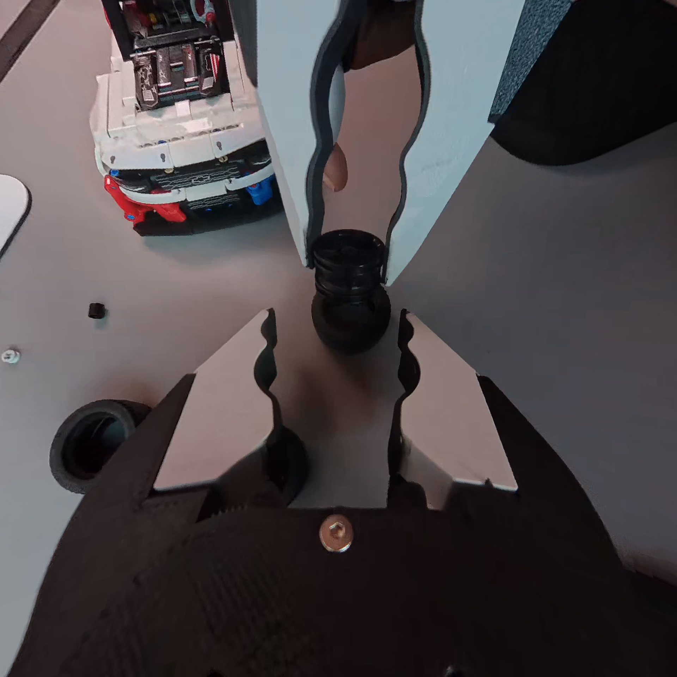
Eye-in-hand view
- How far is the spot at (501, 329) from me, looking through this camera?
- Close to 16.8 cm.
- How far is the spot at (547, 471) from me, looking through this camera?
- Close to 6.4 cm.
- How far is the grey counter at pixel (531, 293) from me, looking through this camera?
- Close to 17.4 cm.
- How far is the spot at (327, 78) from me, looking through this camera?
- Close to 9.4 cm.
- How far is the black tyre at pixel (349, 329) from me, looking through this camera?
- Close to 14.7 cm.
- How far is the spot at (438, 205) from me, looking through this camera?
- Close to 10.2 cm.
